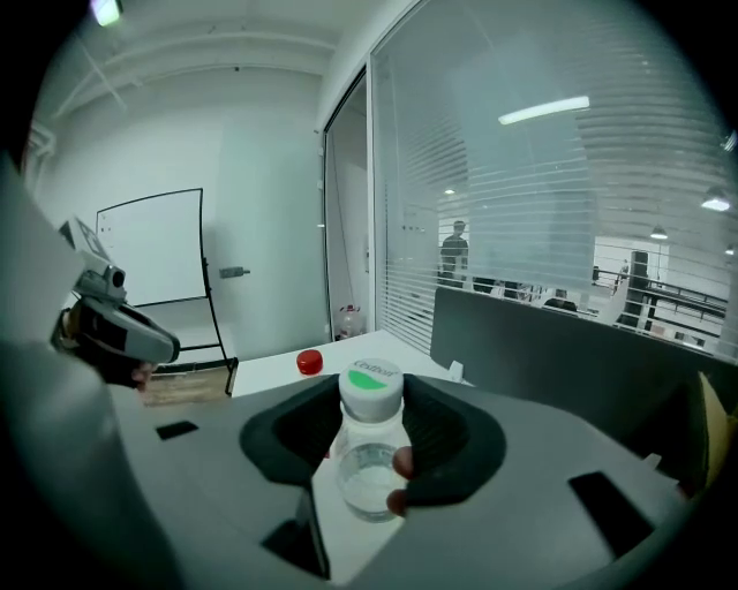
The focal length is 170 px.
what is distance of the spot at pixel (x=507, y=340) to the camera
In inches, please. 12.3in.
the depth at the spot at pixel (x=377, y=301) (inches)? 32.7in.
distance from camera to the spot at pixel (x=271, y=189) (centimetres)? 123.1cm.
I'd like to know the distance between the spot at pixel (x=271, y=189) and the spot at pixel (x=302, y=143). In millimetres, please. 569mm.
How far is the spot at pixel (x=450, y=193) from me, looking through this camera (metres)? 0.462m.
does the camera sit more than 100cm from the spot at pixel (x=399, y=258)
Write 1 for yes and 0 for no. 0
